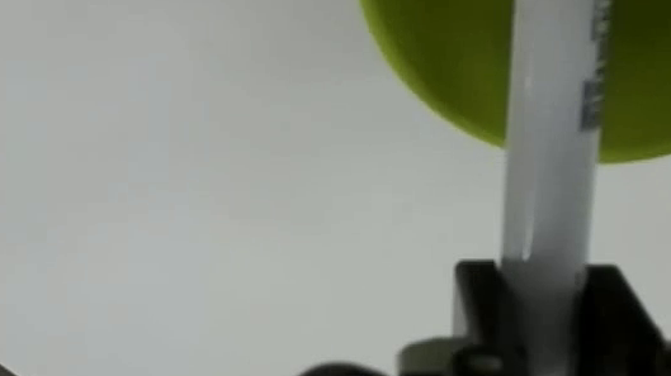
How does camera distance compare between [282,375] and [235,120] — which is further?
[282,375]

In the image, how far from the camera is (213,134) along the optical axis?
364 millimetres

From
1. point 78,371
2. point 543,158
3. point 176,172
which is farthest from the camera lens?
point 78,371

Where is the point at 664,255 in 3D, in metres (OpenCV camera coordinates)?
(0.126, 0.026, 0.350)

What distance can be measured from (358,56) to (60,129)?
13.9cm

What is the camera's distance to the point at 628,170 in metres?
0.322

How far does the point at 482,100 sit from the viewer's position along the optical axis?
0.199 metres

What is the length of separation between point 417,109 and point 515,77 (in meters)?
0.175

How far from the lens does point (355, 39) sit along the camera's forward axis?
12.28 inches

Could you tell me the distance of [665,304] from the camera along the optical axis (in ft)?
1.216

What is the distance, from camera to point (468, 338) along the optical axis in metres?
0.145

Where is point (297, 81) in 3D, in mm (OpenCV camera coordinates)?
(-13, -38, 333)

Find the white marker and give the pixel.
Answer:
[561, 48]

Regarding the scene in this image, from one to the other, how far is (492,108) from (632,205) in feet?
0.516

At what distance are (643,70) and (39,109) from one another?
255 millimetres

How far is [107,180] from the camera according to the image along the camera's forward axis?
0.402 meters

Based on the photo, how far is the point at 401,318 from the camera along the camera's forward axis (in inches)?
16.59

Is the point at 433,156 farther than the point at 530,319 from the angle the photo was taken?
Yes
